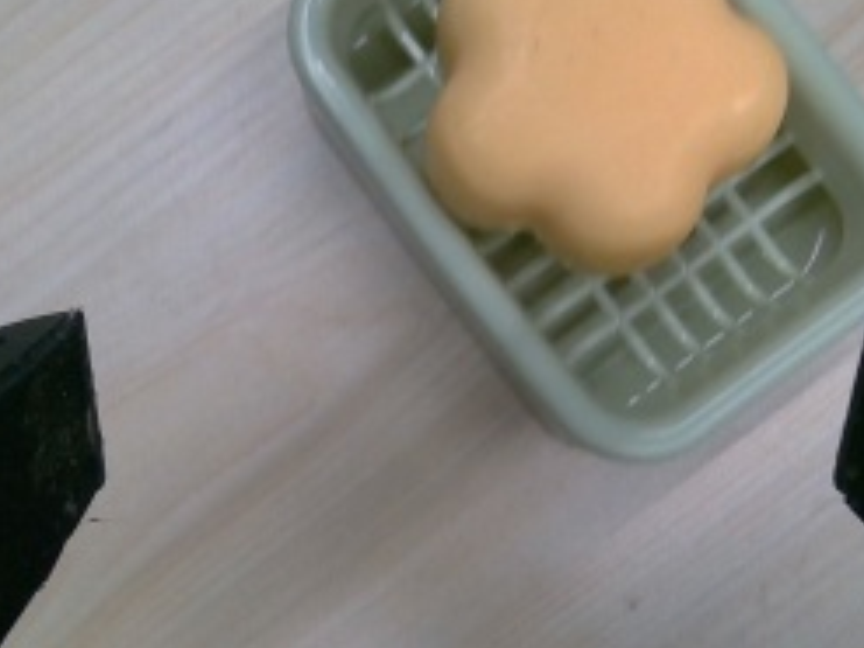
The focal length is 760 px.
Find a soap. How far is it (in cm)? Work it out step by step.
Location: (610, 103)
Opposite edges: (438, 98), (785, 98)
Size in pixels = 785 − 438 = 347 px
Actual size ≈ 6.2 cm
Depth = focal length × actual size / size in pixels = 760 × 6.2 / 347 = 13.6 cm
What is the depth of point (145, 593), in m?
0.18
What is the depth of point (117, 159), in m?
0.19
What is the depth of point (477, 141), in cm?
13.2
